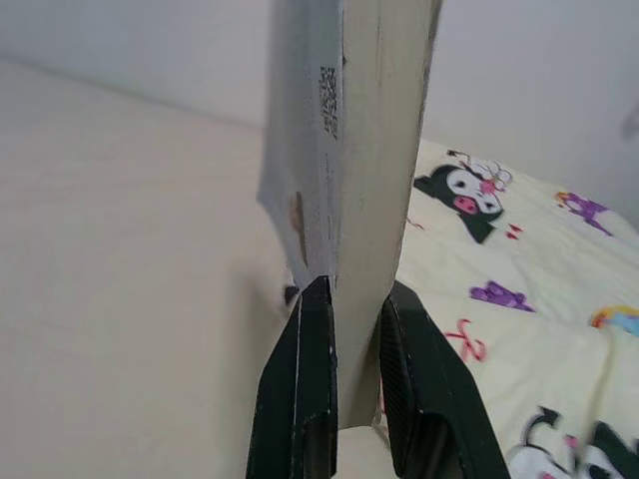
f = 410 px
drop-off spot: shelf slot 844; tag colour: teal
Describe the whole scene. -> A dark two-fingered gripper reaches up from the bottom of the view around a thick, pale, book-like item standing on edge. A plain, light-coloured surface is on the left, and cream fabric printed with cartoon characters and purple shapes is on the right. A plain pale wall is behind.
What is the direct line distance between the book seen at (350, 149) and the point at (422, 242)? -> 59.7cm.
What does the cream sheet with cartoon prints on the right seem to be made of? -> Fabric
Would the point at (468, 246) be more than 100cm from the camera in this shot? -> No.
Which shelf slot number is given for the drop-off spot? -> 844
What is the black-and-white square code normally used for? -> Scanning to get information
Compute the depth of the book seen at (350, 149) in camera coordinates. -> 7.5cm.
